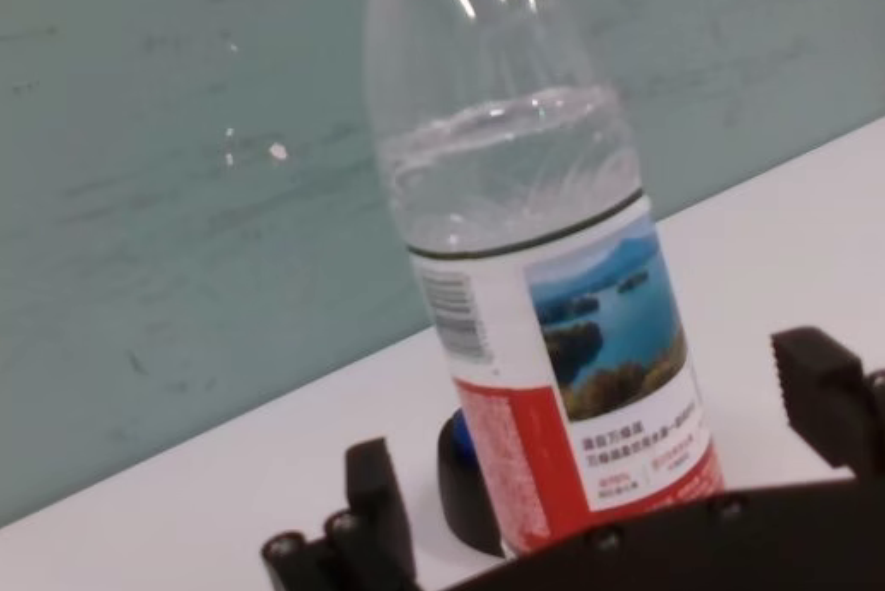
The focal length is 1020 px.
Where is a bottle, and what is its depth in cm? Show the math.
Location: (509, 172)
Edges: (393, 209), (628, 130)
Size in pixels = √((628 − 393)² + (209 − 130)²) = 248 px
Physical size ≈ 6.1 cm
Depth = focal length × physical size ÷ size in pixels = 1020 × 6.1 ÷ 248 = 25.1 cm
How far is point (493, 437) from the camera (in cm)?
26.4
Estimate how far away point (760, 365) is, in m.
0.428
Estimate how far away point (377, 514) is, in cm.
18.4
